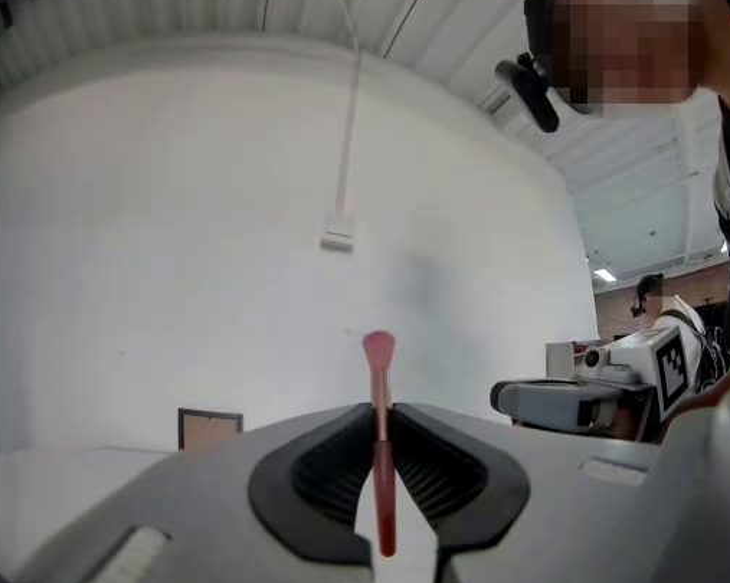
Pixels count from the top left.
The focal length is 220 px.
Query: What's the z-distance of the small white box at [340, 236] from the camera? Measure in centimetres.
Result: about 56.7 centimetres
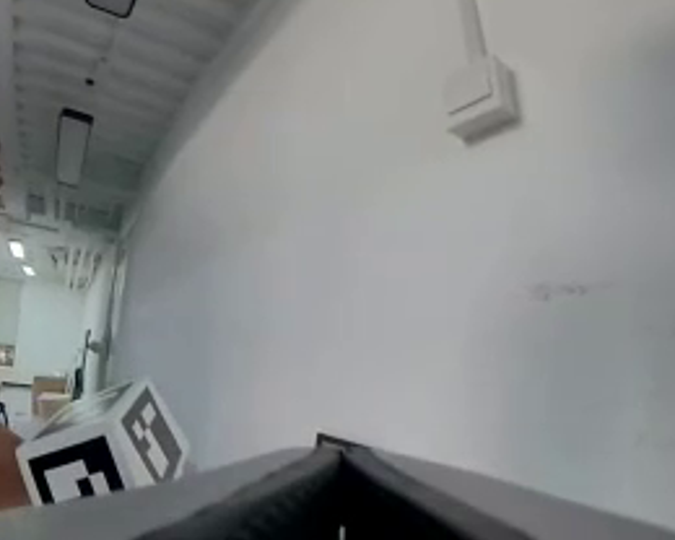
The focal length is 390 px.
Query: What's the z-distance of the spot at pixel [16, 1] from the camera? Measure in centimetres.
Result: about 148.0 centimetres
